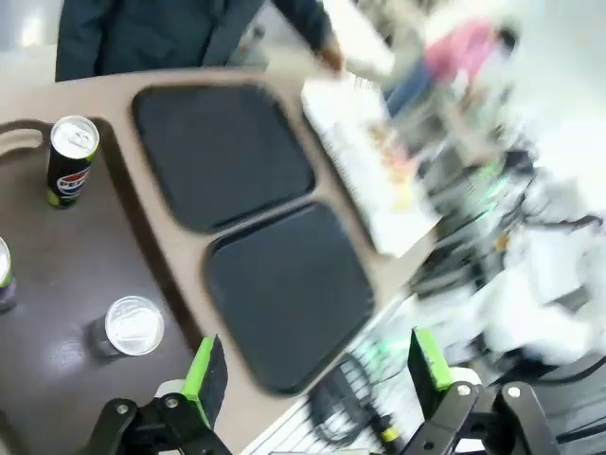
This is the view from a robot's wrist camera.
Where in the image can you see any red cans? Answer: No red cans in this image
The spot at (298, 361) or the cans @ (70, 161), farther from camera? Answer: The spot at (298, 361)
